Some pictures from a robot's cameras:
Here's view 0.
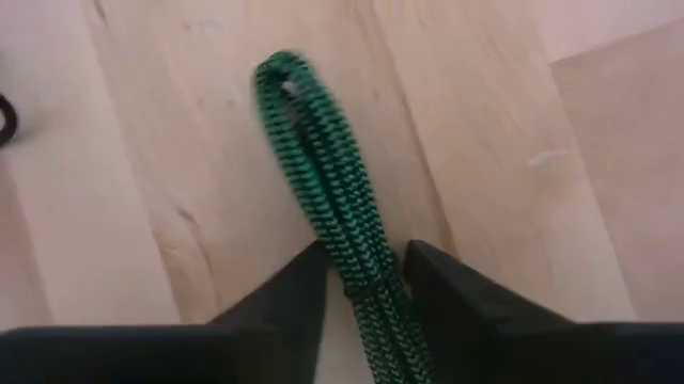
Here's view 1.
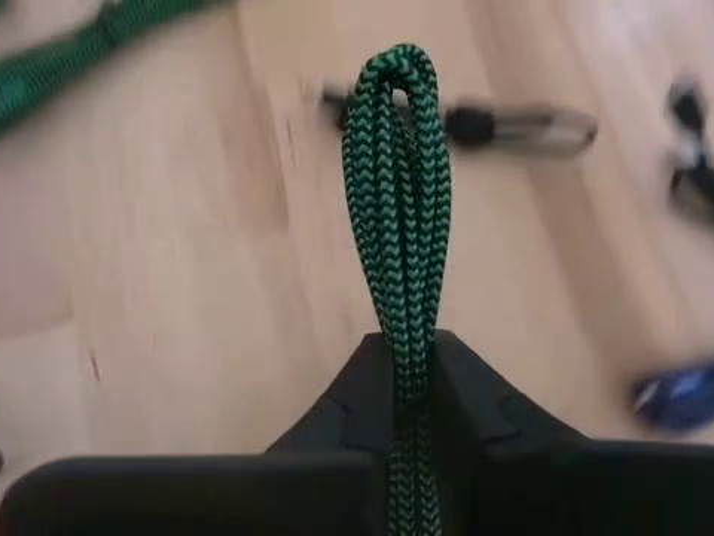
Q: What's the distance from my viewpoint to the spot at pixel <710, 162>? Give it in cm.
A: Along the camera's viewing axis, the spot at pixel <710, 162> is 23.1 cm out.
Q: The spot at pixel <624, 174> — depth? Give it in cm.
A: The estimated depth of the spot at pixel <624, 174> from the camera is 23.3 cm.
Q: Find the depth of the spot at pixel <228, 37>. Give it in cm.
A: The depth of the spot at pixel <228, 37> is 23.5 cm.
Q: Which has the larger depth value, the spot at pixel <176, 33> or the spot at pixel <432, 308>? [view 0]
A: Between the spot at pixel <176, 33> and the spot at pixel <432, 308>, the more distant from the lens is the spot at pixel <176, 33>.
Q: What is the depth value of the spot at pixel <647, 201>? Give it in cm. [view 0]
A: Along the camera's viewing axis, the spot at pixel <647, 201> is 10.5 cm out.
